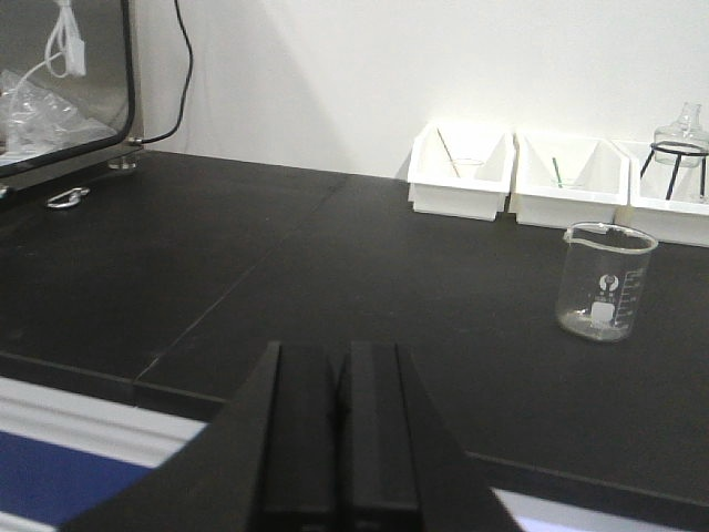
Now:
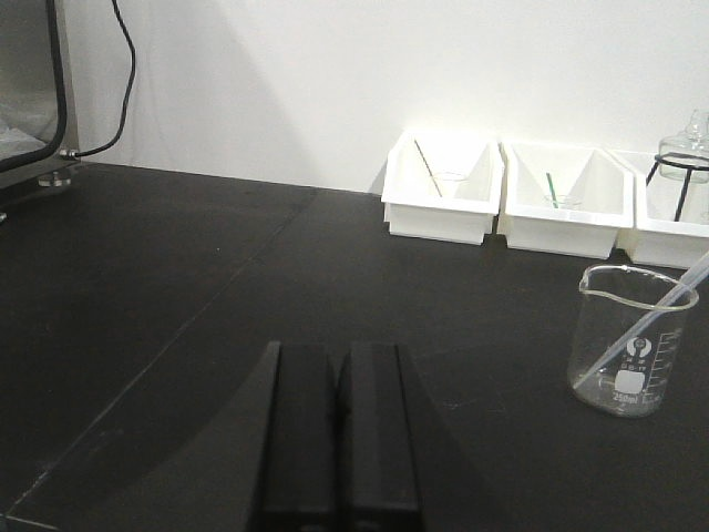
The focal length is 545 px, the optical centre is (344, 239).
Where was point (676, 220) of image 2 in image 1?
[667, 198]
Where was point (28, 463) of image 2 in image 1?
[146, 351]
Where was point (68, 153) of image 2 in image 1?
[135, 140]
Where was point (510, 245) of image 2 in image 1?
[519, 221]
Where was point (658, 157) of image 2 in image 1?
[653, 145]
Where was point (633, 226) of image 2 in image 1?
[627, 204]
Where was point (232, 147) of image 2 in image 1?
[274, 137]
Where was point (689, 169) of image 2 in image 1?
[679, 154]
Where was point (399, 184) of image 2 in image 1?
[422, 168]
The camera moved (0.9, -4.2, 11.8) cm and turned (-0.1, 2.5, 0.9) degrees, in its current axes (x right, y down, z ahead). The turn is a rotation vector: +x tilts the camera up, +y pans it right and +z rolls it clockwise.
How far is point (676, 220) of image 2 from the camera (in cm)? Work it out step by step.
Match in image 1: (667, 198)
Lens distortion: small
With the camera's turn undone = (667, 198) rotated by (0.1, -2.5, -0.9) degrees = (635, 193)
Parallax in x = 635 - 676 = -41 px
Pixels from centre = 635 - 344 = 291 px
Depth = (focal length * move right - pixels from centre * move ahead) / parallax = (545 * 0.9 - 291 * 11.8) / (-41) = (490.5 - 3433.8) / (-41) = -2943.3 / (-41) = 71.8 cm
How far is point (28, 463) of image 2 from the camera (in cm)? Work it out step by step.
Match in image 1: (146, 351)
Lens distortion: small
With the camera's turn undone = (146, 351) rotated by (0.1, -2.5, -0.9) degrees = (121, 355)
Parallax in y = 355 - 463 = -108 px
Pixels from centre = 355 - 239 = 116 px
Depth = (focal length * move down - pixels from centre * move ahead) / parallax = (545 * (-4.2) - 116 * 11.8) / (-108) = (-2289 - 1368.8) / (-108) = -3657.8 / (-108) = 33.9 cm
